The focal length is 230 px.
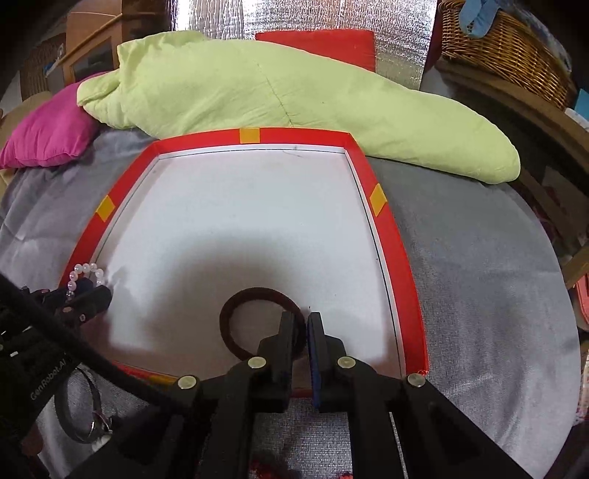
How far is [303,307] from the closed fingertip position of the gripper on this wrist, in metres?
0.01

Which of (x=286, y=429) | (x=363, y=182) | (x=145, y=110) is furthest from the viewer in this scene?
(x=145, y=110)

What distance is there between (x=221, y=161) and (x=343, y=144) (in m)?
0.15

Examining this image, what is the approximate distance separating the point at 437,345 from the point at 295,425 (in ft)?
0.35

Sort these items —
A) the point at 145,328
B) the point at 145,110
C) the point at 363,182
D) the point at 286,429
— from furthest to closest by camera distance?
the point at 145,110 > the point at 363,182 > the point at 145,328 > the point at 286,429

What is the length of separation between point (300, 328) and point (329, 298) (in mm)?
28

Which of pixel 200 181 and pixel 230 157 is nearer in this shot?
pixel 200 181

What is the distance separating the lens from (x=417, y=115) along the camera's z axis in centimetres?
23.4

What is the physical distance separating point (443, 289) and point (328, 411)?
5.70 inches

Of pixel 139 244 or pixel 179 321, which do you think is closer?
pixel 179 321

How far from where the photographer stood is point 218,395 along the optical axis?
6.3cm

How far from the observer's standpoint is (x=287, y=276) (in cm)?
15.2

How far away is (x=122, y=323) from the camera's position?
123 mm

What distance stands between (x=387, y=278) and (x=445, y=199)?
0.584 feet

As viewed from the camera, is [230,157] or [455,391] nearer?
[455,391]

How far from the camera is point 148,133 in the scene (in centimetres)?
26.7

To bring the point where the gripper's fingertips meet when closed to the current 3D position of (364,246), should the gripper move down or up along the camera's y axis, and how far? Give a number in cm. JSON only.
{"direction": "up", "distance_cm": 4.7}

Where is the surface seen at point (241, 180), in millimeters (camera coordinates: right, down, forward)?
(-58, -81, 216)

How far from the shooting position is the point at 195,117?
25.8 cm

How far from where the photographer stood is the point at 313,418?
0.10 m

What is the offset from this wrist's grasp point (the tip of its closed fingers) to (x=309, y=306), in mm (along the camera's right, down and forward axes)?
(6, -7, 11)

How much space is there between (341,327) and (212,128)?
1.015 ft

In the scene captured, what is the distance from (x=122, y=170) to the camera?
25.8 cm

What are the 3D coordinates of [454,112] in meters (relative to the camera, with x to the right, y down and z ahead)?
(0.243, -0.229, 0.233)

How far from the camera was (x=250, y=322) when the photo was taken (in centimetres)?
13.1

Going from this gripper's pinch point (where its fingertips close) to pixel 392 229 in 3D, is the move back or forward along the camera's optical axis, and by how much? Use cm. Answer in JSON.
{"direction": "forward", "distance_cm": 2.1}

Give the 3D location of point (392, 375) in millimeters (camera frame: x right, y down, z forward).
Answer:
(57, 69, 114)
